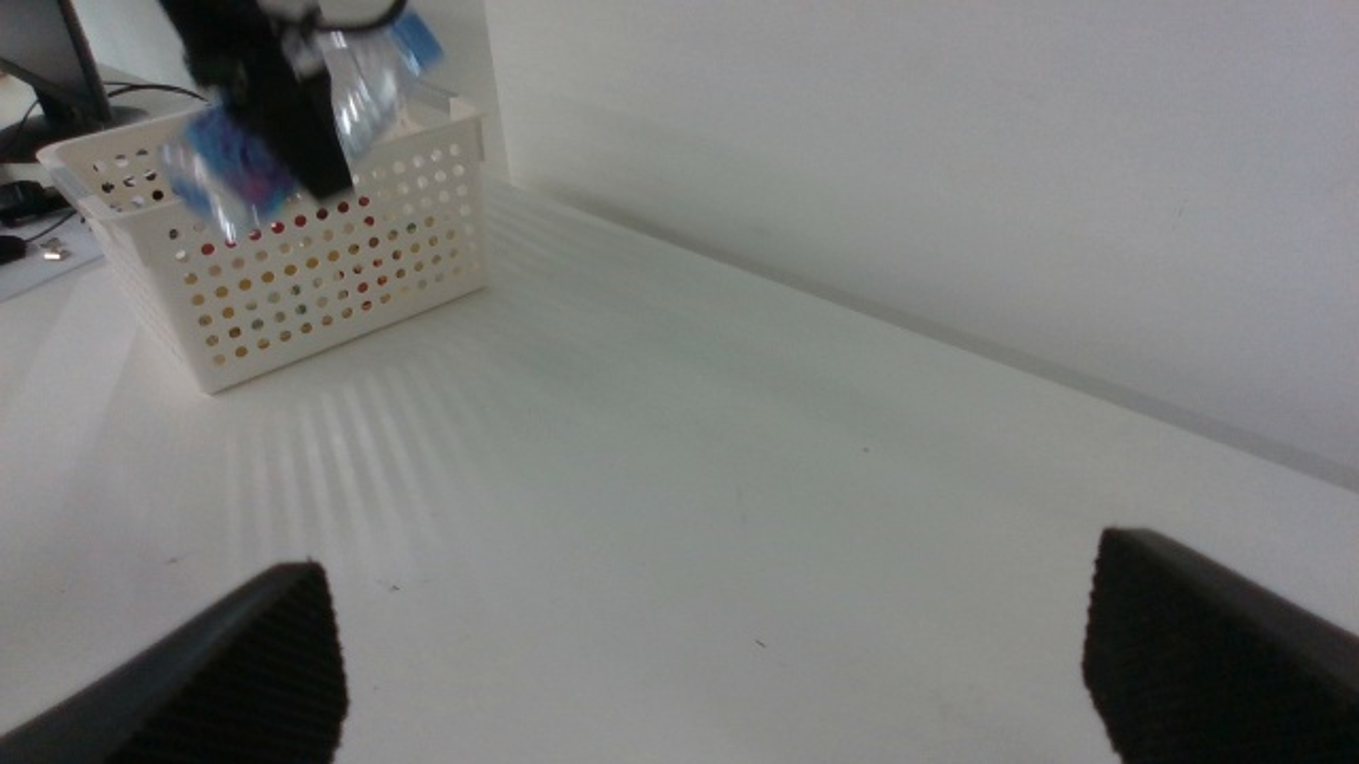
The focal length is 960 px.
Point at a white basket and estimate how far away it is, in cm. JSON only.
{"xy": [257, 300], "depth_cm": 66.6}
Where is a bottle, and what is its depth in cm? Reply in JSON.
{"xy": [234, 181], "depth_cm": 49.1}
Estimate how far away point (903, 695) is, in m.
0.433
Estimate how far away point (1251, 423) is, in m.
0.603
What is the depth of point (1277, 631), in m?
0.093
